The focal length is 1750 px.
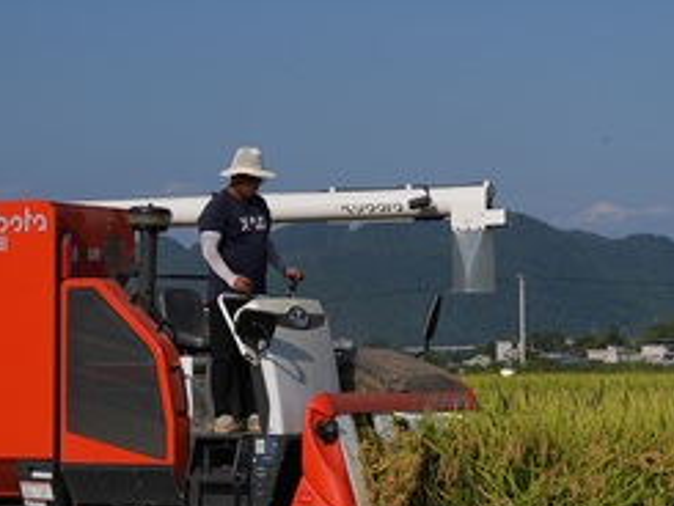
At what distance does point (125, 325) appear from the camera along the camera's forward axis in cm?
978

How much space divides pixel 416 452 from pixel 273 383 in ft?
3.06

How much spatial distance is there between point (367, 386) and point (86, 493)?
1786 mm

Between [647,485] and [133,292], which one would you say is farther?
[133,292]

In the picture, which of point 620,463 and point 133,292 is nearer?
point 620,463

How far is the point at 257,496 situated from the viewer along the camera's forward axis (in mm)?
9347

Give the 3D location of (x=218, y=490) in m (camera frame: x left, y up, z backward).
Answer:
(0.62, -1.27, -9.55)

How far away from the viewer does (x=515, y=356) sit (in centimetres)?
3459

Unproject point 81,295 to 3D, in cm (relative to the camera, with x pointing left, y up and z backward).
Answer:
(138, -24, -996)

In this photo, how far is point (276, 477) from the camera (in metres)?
9.30

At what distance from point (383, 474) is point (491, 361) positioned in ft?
104

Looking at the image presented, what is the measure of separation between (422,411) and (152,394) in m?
1.49

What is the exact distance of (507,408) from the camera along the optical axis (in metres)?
9.86

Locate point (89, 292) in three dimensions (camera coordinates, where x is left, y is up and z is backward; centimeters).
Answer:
(134, -22, -993)

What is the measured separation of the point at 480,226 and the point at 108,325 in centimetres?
264

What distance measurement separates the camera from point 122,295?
32.3ft

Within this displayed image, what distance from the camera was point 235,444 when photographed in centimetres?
955

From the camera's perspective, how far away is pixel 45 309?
10052 mm

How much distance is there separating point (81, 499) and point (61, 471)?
7.4 inches

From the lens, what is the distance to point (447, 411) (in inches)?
402
